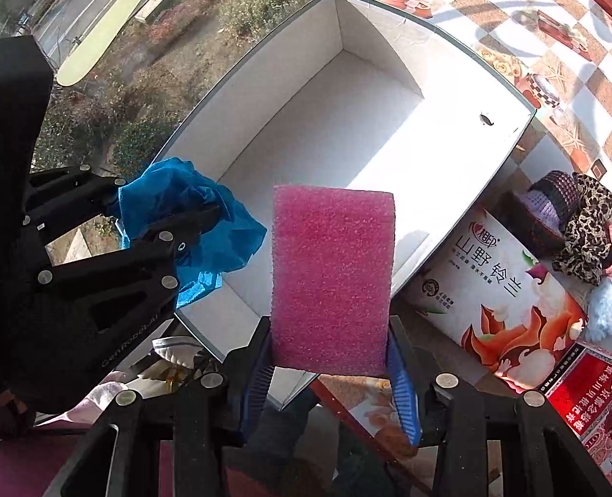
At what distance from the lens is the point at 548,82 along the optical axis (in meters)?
0.223

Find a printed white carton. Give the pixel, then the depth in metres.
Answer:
(496, 289), 0.182 metres

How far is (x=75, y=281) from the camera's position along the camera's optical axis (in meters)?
0.088

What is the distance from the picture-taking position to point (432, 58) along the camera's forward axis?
0.661 feet

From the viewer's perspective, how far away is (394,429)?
0.253 metres

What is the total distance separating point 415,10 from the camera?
263 mm

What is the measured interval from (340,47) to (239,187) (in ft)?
0.629

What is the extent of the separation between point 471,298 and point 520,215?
9.0 cm

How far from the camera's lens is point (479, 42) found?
245 mm

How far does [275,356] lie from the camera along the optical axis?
10.9cm

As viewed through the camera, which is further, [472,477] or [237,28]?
[237,28]

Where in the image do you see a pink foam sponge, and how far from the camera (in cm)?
[332, 274], 10.3 cm

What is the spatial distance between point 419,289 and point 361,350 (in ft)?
0.375

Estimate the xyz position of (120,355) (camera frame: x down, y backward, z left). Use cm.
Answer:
(3.8, -8.7, 6.7)

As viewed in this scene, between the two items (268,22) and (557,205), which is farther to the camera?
(268,22)

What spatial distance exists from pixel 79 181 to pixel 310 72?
248mm

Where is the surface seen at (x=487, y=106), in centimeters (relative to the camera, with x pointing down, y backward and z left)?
(-12.1, -19.6, -15.0)

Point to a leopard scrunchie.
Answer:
[589, 226]

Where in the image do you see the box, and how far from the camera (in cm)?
(352, 120), 27.6 cm

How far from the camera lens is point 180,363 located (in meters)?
0.688

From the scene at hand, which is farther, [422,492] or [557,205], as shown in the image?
[422,492]
